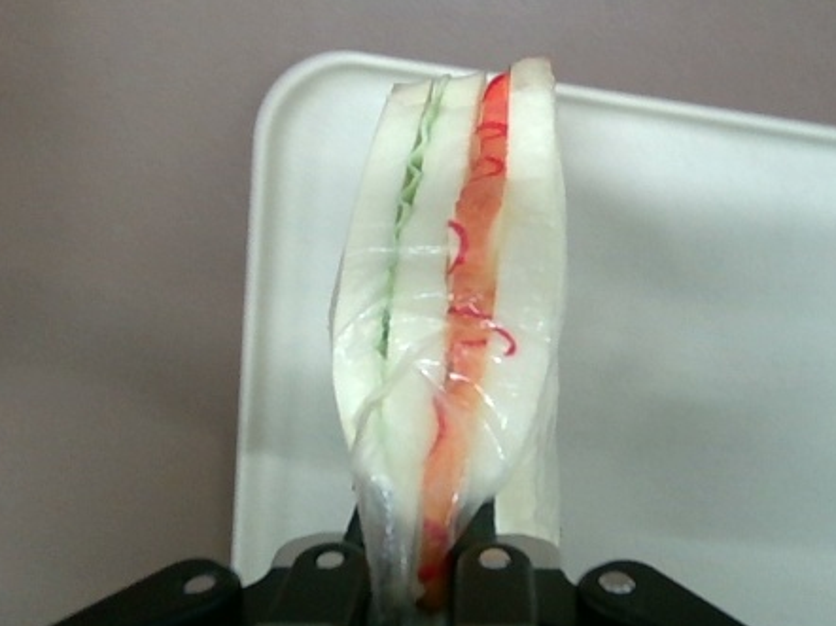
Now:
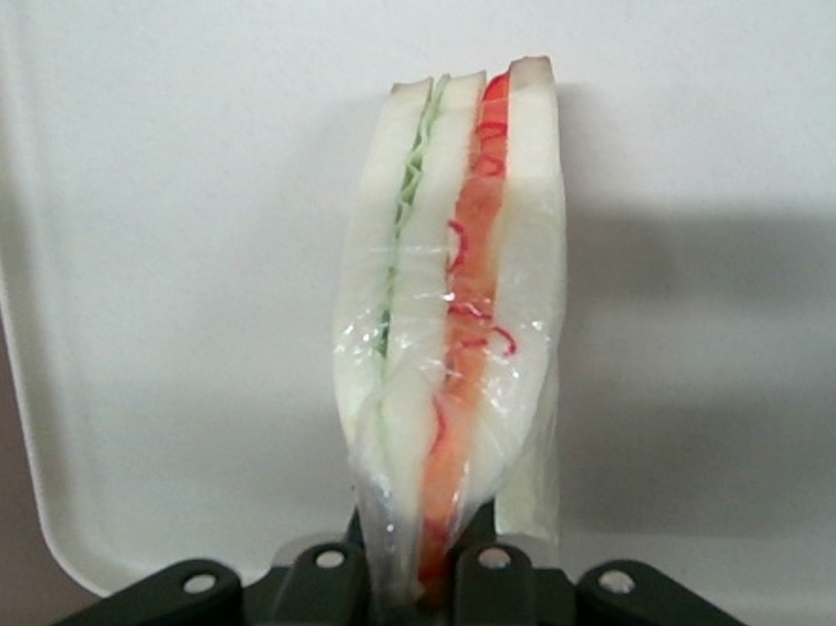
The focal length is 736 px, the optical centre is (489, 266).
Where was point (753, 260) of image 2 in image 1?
out of view
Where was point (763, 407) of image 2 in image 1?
out of view
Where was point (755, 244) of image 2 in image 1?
out of view
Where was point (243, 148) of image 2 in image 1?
hidden
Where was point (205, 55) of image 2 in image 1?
hidden
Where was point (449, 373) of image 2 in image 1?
moved
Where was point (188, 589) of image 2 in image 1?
on the gripper
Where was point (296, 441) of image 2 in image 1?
hidden
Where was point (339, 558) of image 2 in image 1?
on the gripper
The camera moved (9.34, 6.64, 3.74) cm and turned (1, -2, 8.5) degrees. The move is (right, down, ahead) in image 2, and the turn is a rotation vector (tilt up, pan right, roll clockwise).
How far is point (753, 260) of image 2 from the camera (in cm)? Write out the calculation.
Match in image 1: out of view, so can't triangulate
Estimated depth ≈ 23.9 cm
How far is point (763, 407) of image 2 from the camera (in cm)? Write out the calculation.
Match in image 1: out of view, so can't triangulate
Estimated depth ≈ 25.2 cm
